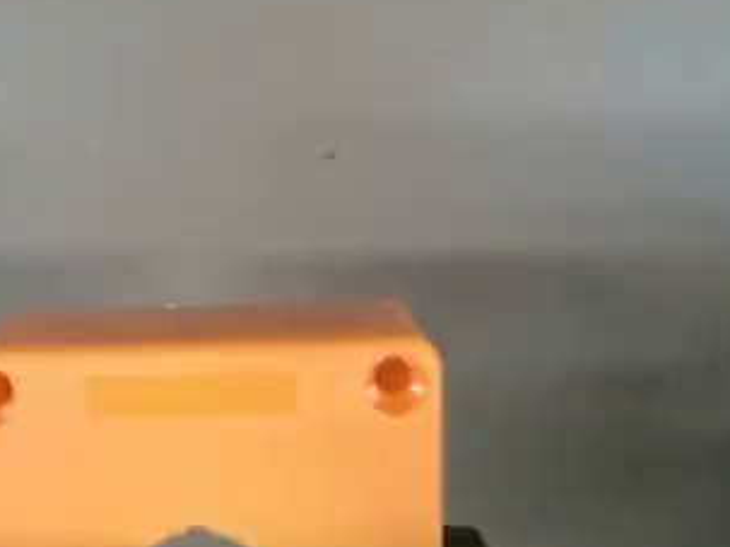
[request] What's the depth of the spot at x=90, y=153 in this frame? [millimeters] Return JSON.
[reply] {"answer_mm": 270}
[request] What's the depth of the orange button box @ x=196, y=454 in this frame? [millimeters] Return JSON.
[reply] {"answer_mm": 130}
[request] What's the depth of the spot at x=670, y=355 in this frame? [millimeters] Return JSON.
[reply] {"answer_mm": 306}
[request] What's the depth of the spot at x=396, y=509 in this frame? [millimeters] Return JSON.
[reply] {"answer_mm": 134}
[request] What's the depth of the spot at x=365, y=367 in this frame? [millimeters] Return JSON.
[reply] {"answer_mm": 132}
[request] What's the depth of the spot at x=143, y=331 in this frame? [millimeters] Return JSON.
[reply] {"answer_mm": 141}
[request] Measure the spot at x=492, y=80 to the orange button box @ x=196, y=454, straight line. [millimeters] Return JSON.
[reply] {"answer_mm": 185}
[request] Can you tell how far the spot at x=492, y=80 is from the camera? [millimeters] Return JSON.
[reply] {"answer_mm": 284}
